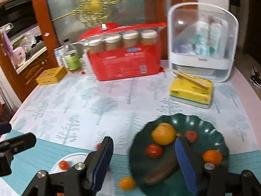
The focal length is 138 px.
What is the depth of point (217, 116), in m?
0.38
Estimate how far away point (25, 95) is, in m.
1.08
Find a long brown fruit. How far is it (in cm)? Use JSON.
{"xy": [162, 174], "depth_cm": 24.9}
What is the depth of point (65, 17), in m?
0.56
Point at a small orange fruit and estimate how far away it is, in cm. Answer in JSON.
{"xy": [212, 156], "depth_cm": 25.0}
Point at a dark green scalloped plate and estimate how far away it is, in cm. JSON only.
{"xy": [215, 132], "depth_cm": 31.5}
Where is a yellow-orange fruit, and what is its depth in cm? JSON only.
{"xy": [163, 134], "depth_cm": 30.5}
